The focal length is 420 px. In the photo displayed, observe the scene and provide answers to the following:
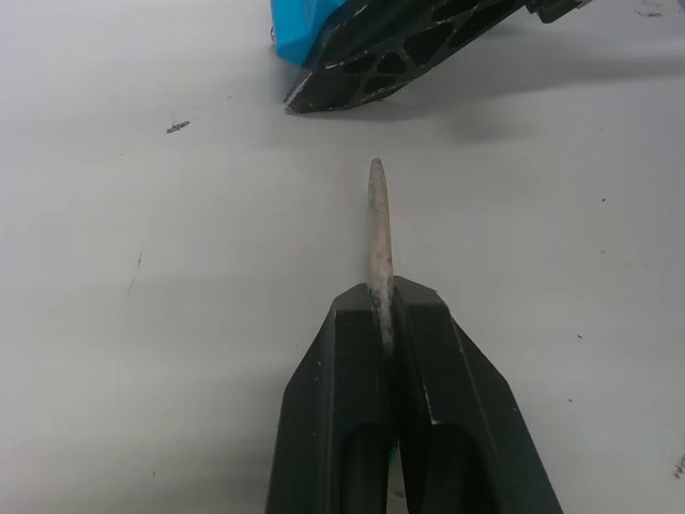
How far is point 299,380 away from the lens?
0.069 metres

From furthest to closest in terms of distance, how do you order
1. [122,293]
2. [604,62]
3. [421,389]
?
1. [604,62]
2. [122,293]
3. [421,389]

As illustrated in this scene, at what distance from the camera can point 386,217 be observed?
0.346 ft

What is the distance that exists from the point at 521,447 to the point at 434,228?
0.200 ft

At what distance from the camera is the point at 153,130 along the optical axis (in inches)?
5.22

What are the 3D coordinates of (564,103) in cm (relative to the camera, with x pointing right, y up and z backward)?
(6.6, 4.5, -12.5)

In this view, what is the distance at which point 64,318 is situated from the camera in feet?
0.349

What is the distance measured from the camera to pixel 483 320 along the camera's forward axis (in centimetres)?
9.7

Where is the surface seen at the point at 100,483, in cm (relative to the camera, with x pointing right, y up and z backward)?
(-5.2, -4.9, -8.9)

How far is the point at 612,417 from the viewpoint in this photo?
0.286 ft

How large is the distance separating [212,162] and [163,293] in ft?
0.137

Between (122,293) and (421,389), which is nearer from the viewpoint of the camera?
(421,389)

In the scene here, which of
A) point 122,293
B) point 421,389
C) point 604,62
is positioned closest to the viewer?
point 421,389

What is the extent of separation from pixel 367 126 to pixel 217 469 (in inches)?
3.83

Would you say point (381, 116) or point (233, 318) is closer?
point (233, 318)

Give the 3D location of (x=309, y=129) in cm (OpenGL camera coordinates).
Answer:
(-1.0, 3.8, -12.7)

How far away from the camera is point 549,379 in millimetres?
91

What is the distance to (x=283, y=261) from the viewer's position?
0.108 meters

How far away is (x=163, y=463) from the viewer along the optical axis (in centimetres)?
8.9

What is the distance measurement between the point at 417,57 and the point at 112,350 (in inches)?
4.18

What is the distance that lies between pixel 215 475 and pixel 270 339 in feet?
0.099

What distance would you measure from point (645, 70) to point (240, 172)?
0.416ft

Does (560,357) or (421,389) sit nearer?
(421,389)
